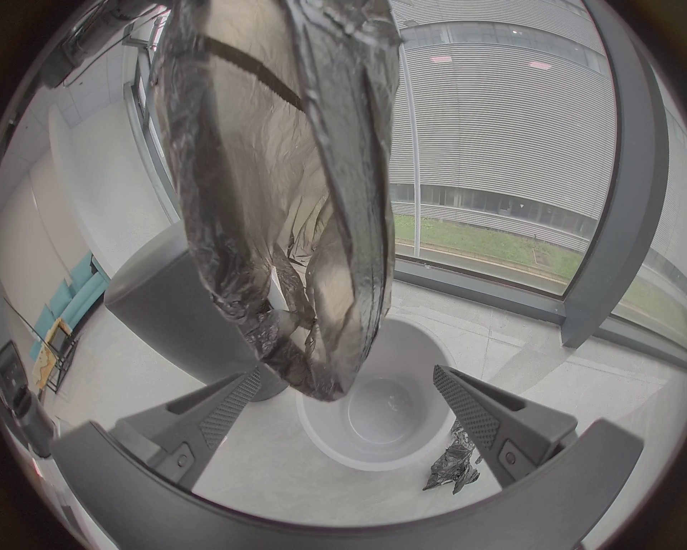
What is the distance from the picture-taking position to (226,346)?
0.288 m

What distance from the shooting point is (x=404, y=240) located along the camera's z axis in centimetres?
69.7

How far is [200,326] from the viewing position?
24.2cm

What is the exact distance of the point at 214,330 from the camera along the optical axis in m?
0.263

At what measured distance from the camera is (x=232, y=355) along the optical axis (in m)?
0.304

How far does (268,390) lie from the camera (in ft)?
1.383
